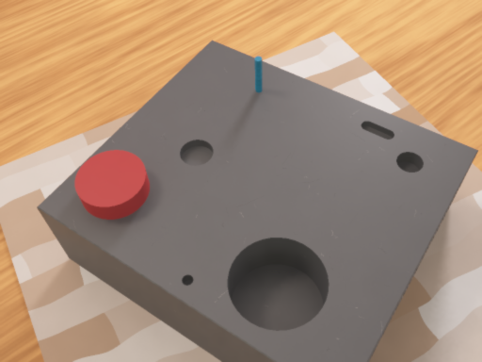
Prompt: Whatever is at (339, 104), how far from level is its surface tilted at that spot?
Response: approximately 0°

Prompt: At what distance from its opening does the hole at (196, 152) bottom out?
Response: approximately 5 mm

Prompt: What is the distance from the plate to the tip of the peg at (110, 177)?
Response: approximately 11 mm

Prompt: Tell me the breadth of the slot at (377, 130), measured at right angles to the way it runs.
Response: approximately 7 mm

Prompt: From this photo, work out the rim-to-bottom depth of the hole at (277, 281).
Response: approximately 28 mm

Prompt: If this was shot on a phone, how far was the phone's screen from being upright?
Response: approximately 54°

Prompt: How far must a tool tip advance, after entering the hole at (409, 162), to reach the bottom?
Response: approximately 8 mm

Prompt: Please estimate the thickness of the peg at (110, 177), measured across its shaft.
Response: approximately 36 mm

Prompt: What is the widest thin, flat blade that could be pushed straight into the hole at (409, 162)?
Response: approximately 14 mm

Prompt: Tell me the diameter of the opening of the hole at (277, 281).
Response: approximately 46 mm

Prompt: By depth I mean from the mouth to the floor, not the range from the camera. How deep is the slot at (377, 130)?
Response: approximately 4 mm

